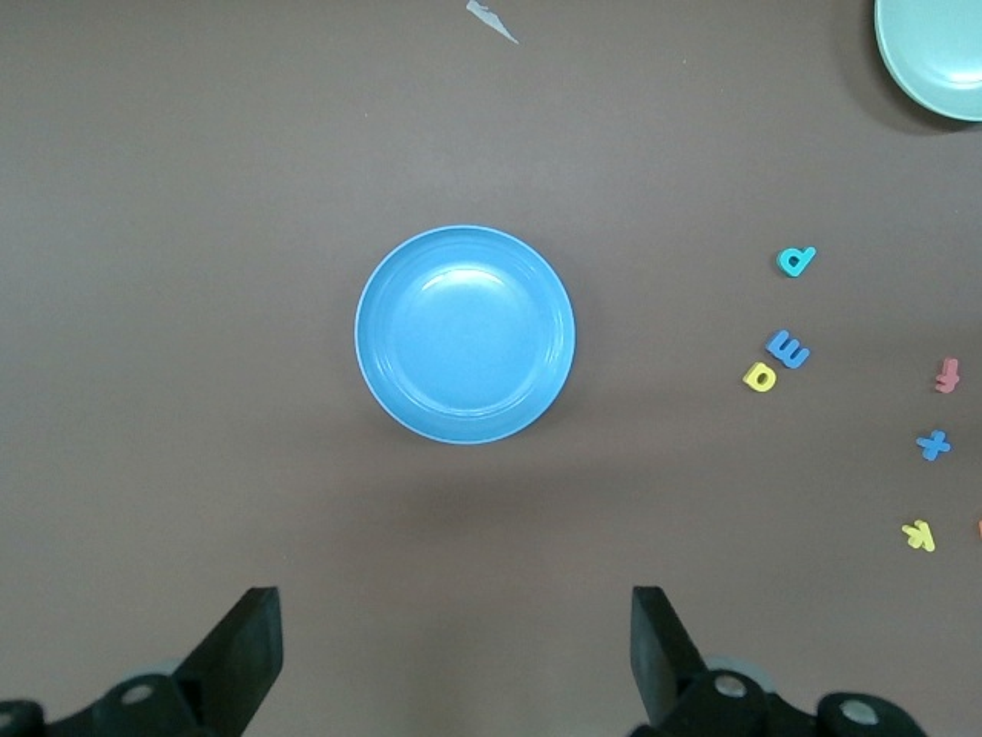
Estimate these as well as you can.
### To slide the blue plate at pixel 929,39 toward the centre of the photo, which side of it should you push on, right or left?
right

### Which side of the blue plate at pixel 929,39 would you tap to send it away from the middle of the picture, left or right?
left

